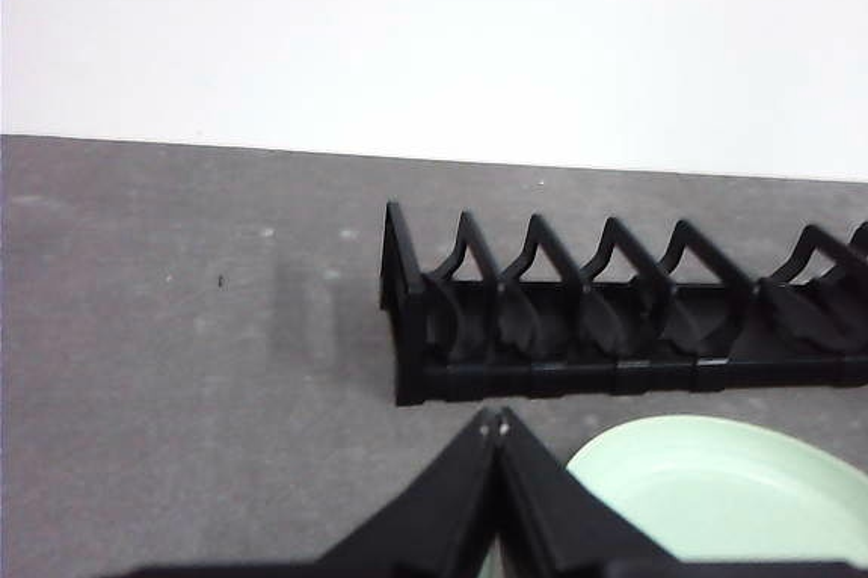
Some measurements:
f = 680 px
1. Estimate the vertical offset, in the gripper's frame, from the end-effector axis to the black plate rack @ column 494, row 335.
You'd move 10.9 cm down.
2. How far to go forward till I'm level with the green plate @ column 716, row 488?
19.8 cm or so.
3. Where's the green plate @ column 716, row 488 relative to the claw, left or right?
Pretty sure it's right.
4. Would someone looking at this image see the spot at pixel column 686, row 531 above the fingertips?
No.
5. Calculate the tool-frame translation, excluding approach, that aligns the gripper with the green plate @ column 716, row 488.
It's 12.0 cm right and 15.9 cm down in the gripper's frame.
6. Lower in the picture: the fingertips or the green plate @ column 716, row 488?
The green plate @ column 716, row 488 is lower in the picture.
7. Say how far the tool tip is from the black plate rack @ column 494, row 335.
About 30.8 cm straight-line.
